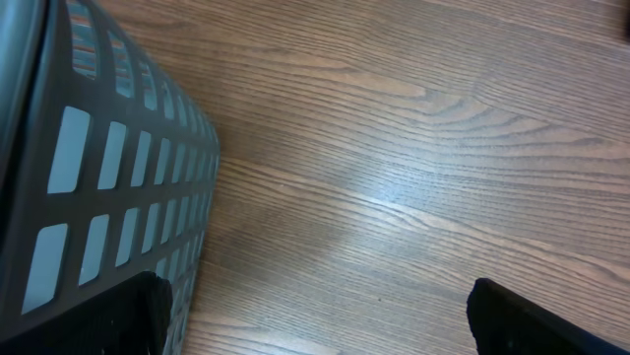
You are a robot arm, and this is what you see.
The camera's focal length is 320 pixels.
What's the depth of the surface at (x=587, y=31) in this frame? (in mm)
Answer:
326 mm
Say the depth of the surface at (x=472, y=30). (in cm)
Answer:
32.9 cm
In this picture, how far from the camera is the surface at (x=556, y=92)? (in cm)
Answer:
32.7 cm
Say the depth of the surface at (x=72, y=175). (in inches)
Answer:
4.0 in
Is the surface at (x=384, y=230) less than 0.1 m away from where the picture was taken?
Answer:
nope
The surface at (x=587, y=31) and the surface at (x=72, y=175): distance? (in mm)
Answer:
448 mm
